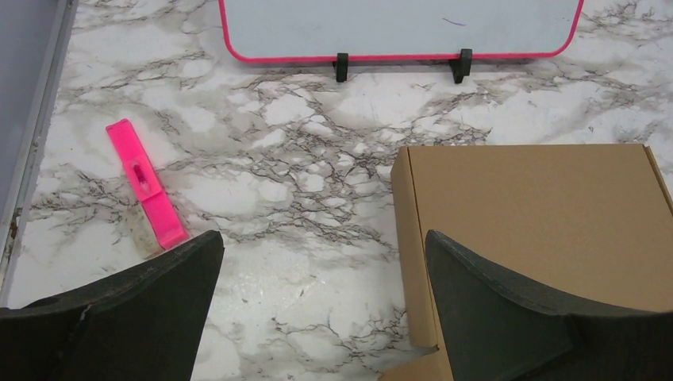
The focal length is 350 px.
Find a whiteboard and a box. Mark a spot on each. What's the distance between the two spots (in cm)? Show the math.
Whiteboard: at (278, 31), depth: about 38.7 cm
Box: at (559, 209), depth: about 32.1 cm
Difference in the image plane: about 34.0 cm
Depth difference = 38.7 - 32.1 = 6.6 cm
Distance = sqrt(difference in the image plane^2 + depth difference^2) = sqrt(34.0^2 + 6.6^2) = 34.6 cm
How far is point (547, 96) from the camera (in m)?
0.442
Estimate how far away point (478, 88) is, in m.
0.438
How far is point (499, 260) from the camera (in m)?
0.304
